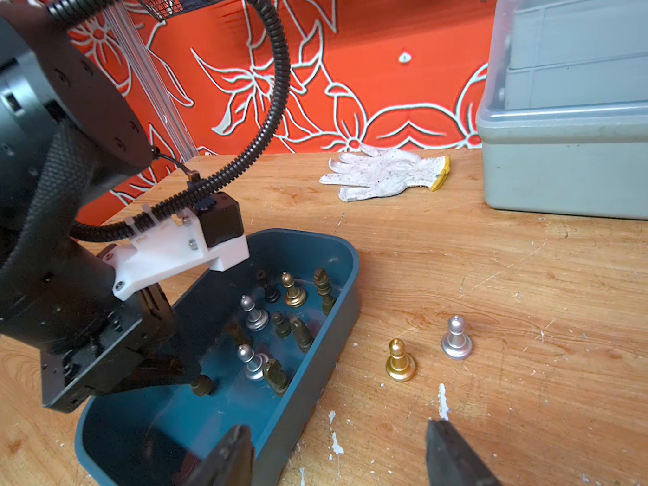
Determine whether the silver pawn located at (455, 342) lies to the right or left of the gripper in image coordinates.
Right.

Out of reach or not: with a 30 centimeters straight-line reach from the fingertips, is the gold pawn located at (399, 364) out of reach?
Nope.

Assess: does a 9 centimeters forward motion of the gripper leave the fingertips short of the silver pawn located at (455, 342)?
Yep.

